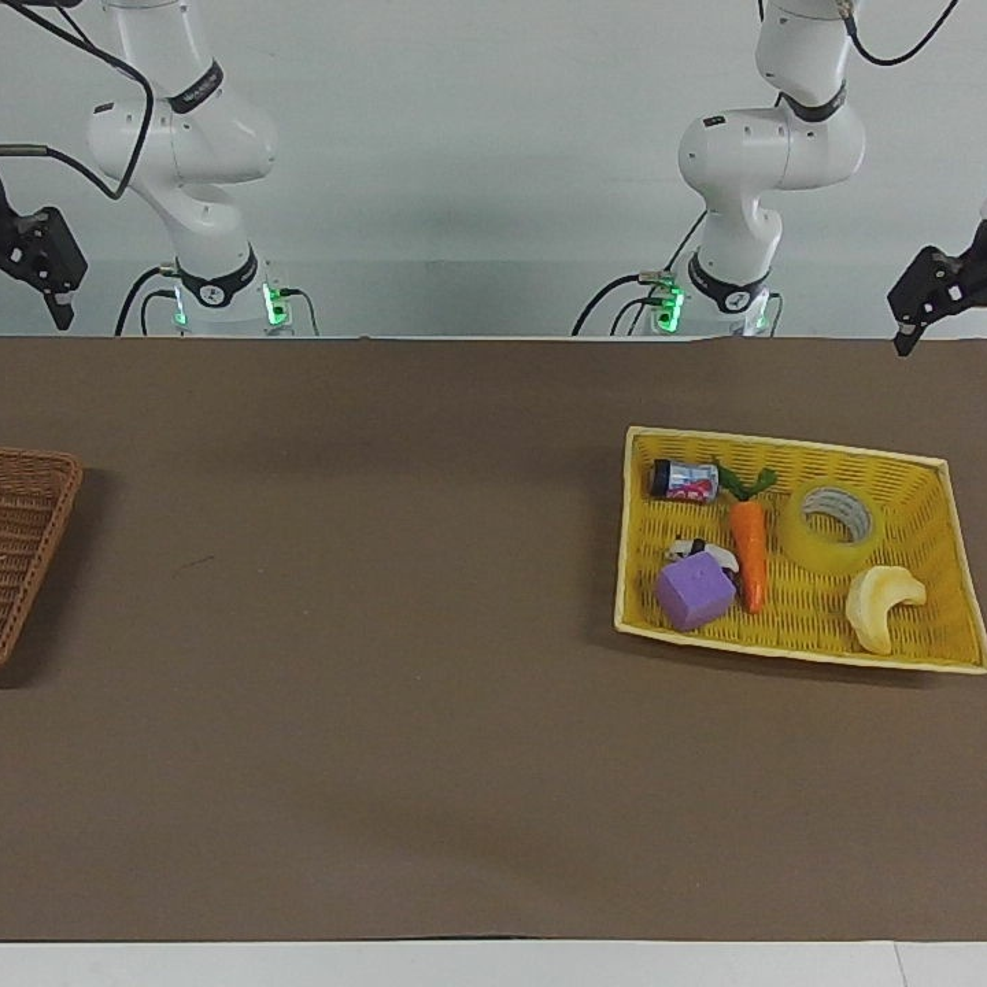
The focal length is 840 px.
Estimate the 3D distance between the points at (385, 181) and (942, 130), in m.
1.121
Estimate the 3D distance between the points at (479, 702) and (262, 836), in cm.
25.8
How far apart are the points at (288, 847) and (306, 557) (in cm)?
33.5
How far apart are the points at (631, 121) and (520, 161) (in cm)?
22.7
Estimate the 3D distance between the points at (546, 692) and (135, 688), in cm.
45.0
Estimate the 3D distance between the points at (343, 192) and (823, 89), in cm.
100.8
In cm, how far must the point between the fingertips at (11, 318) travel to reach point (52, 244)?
10.8
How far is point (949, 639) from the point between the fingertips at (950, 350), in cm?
35.7
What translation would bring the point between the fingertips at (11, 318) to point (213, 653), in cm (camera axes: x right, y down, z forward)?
9.4, 32.4, 25.1
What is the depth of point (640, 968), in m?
0.770
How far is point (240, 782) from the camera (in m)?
0.862
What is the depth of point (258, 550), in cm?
102.7
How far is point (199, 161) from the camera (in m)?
1.112
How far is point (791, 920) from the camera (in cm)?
79.1
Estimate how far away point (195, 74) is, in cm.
104.6
